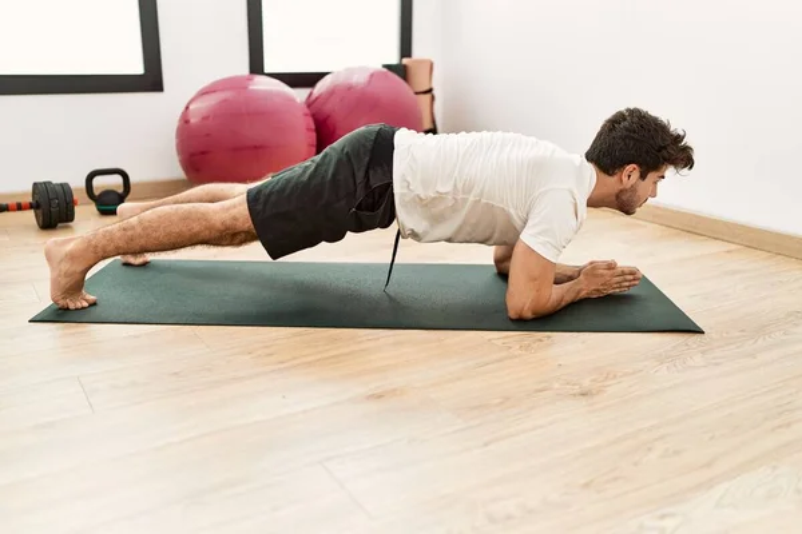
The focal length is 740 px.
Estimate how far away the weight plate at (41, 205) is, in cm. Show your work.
Endpoints: (38, 182), (45, 229)
Physical span ≈ 21.6 cm
Span in pixels = √((45 − 38)² + (229 − 182)²) = 48 px
Depth = focal length × physical span ÷ span in pixels = 740 × 21.6 ÷ 48 = 333.0 cm
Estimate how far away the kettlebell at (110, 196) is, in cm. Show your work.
Endpoints: (108, 168), (108, 215)
Physical span ≈ 23.6 cm
Span in pixels = 215 − 168 = 47 px
Depth = focal length × physical span ÷ span in pixels = 740 × 23.6 ÷ 47 = 371.6 cm
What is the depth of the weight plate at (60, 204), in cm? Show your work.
Endpoints: (58, 183), (62, 222)
Physical span ≈ 17.7 cm
Span in pixels = √((62 − 58)² + (222 − 183)²) = 39 px
Depth = focal length × physical span ÷ span in pixels = 740 × 17.7 ÷ 39 = 335.8 cm
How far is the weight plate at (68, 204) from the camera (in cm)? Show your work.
Endpoints: (67, 182), (70, 222)
Physical span ≈ 18.2 cm
Span in pixels = √((70 − 67)² + (222 − 182)²) = 40 px
Depth = focal length × physical span ÷ span in pixels = 740 × 18.2 ÷ 40 = 336.7 cm
